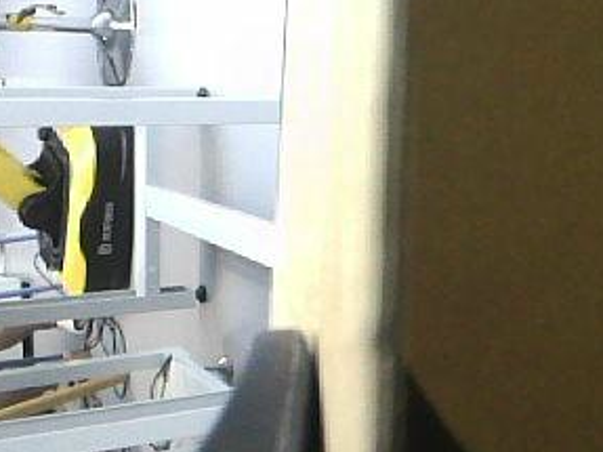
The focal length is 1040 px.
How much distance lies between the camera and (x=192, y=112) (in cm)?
164.3

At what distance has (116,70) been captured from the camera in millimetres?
2680

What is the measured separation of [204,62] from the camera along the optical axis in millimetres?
2173

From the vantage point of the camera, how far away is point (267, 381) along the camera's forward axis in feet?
0.339

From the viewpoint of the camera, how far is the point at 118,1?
104.83 inches

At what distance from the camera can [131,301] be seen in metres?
2.279

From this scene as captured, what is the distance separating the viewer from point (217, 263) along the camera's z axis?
2111 millimetres

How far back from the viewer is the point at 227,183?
2.097 metres

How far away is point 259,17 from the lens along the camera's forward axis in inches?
76.57
